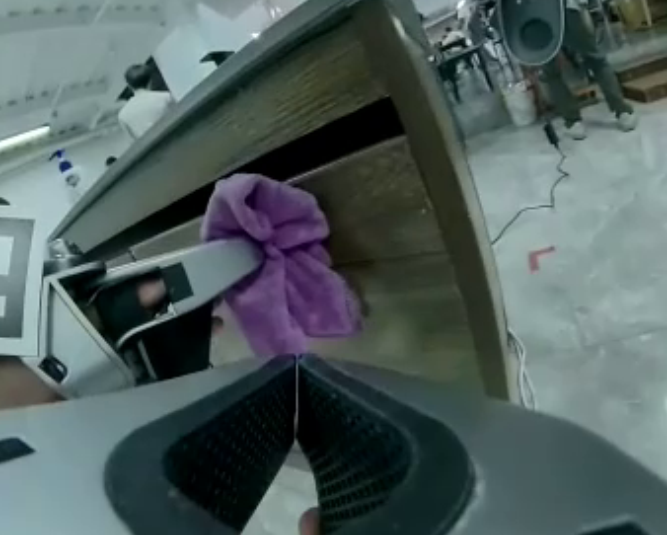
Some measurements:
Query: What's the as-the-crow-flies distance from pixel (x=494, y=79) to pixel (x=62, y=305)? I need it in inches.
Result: The distance separating pixel (x=494, y=79) and pixel (x=62, y=305) is roughly 132.6 inches.
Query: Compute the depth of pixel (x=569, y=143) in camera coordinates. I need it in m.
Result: In this image, the depth of pixel (x=569, y=143) is roughly 1.481 metres.
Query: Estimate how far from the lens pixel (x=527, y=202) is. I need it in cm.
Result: From where the picture was taken, pixel (x=527, y=202) is about 124.0 centimetres away.
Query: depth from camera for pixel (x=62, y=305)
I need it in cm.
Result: Along the camera's viewing axis, pixel (x=62, y=305) is 9.7 centimetres out.
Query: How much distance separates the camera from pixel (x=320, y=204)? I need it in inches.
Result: In camera coordinates, pixel (x=320, y=204) has a depth of 7.9 inches.
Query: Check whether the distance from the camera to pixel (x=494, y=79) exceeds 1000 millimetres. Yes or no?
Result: Yes
